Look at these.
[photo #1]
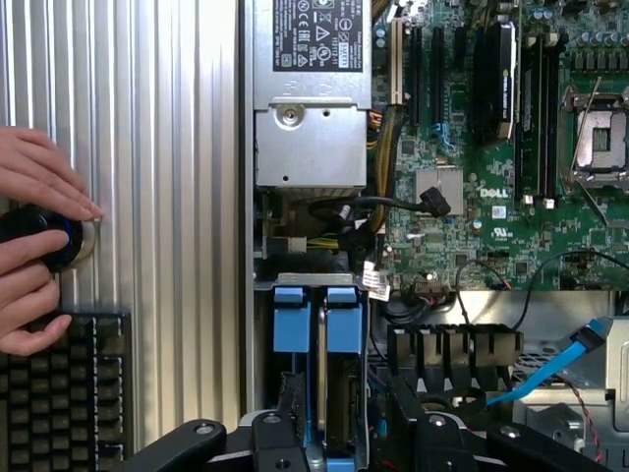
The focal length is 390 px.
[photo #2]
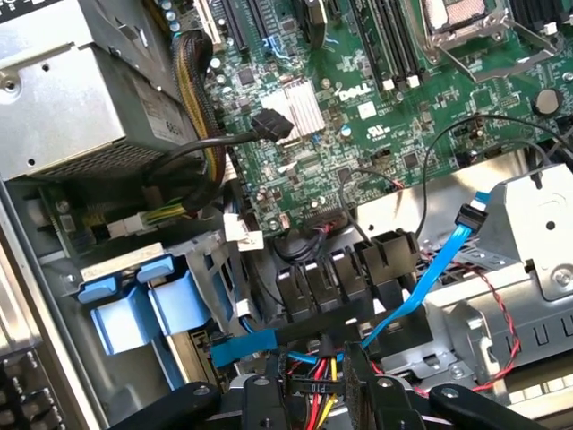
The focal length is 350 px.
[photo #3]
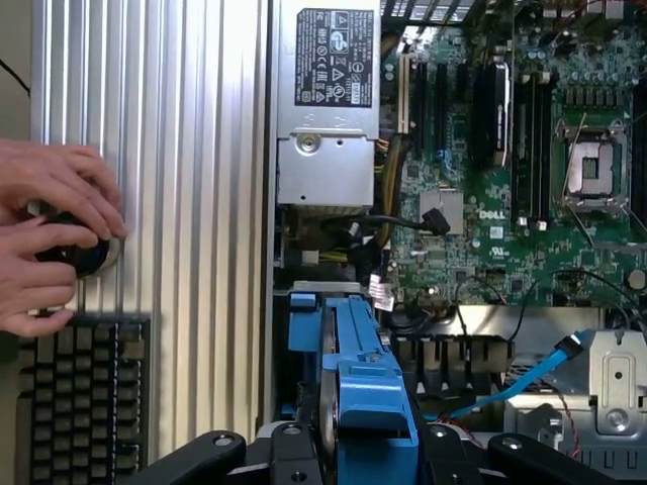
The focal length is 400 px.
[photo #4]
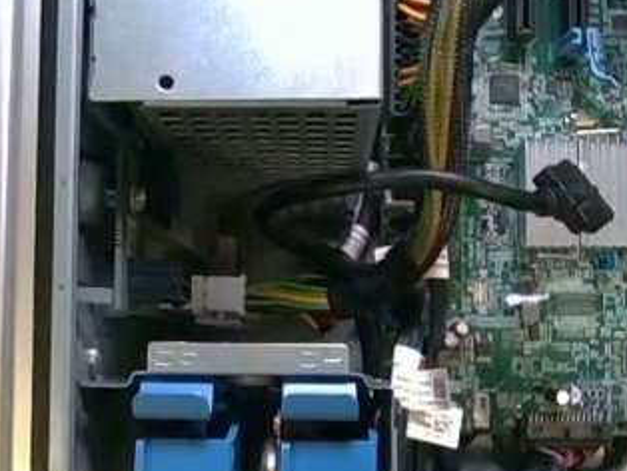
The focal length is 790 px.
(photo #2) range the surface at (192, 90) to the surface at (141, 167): 2.5 inches
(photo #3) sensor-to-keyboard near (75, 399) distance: 15.4 inches
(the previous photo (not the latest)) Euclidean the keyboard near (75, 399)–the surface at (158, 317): 4.3 inches
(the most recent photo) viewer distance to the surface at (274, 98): 6.7 inches
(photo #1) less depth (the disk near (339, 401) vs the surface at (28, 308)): the disk near (339, 401)
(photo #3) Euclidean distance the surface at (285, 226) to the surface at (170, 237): 7.7 inches
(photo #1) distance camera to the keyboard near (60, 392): 14.2 inches
